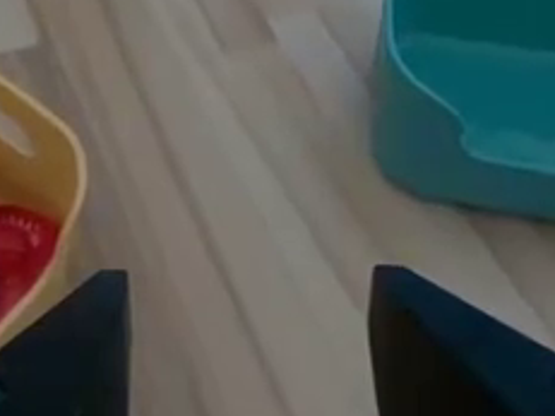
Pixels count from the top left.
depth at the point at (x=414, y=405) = 91 mm
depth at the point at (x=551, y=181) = 273 mm
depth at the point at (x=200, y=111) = 306 mm
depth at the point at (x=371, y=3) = 357 mm
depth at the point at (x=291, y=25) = 342 mm
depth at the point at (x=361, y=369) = 257 mm
